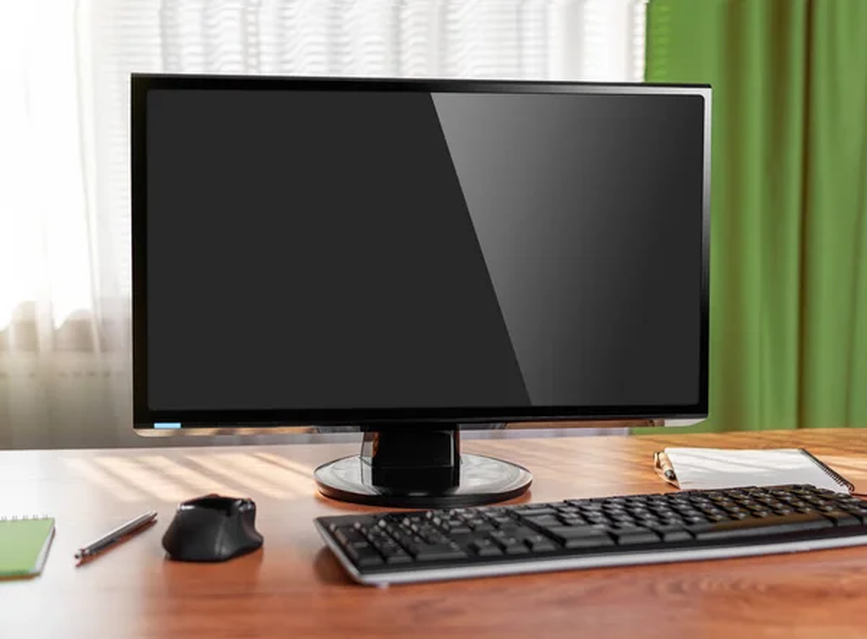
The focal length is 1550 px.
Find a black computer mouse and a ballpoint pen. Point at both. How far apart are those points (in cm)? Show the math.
Black computer mouse: pixel (213, 529), depth ≈ 125.0 cm
Ballpoint pen: pixel (116, 537), depth ≈ 128.6 cm
Gap across the image ≈ 8.6 cm
Depth gap = 128.6 − 125.0 = 3.6 cm
Straight-line distance = √(gap across the image² + depth gap²) = √(8.6² + 3.6²) = 9.3 cm
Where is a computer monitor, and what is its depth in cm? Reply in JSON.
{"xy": [418, 266], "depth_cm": 143.3}
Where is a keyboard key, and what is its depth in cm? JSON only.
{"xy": [765, 526], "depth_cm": 127.6}
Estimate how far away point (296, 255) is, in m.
1.419
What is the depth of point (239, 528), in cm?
126.1
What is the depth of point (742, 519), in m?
1.283
